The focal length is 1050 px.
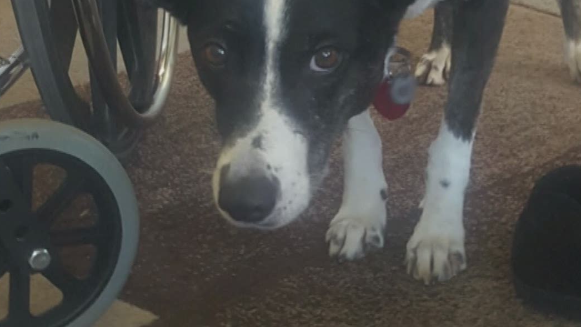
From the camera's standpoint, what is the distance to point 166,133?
141 centimetres

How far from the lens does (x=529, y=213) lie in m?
1.23

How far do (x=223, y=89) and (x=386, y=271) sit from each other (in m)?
0.33

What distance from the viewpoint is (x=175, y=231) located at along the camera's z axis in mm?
1301

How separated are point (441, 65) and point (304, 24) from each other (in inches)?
26.6

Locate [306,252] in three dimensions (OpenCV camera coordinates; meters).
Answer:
(0.02, 0.11, 1.32)

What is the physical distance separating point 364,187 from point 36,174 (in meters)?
0.47

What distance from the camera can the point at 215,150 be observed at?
125cm

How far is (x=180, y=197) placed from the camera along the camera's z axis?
1.33 m

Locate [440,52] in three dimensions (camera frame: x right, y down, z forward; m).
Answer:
(0.24, -0.18, 1.70)

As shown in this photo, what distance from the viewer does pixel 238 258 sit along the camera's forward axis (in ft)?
4.31

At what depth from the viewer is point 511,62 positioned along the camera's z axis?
1711 millimetres

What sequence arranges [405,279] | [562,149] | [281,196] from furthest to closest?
[562,149], [405,279], [281,196]

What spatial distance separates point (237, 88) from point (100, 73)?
27cm

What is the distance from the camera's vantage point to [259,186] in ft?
3.43

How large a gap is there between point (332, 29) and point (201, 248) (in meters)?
0.37

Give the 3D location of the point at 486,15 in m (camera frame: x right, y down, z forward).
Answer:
(0.25, -0.19, 1.33)

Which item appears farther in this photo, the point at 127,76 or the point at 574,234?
the point at 127,76

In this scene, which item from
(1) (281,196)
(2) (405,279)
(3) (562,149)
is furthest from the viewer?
(3) (562,149)

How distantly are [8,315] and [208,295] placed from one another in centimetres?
26

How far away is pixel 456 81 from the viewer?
1.33m

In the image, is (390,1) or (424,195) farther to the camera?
(424,195)

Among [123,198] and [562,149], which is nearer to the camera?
[123,198]
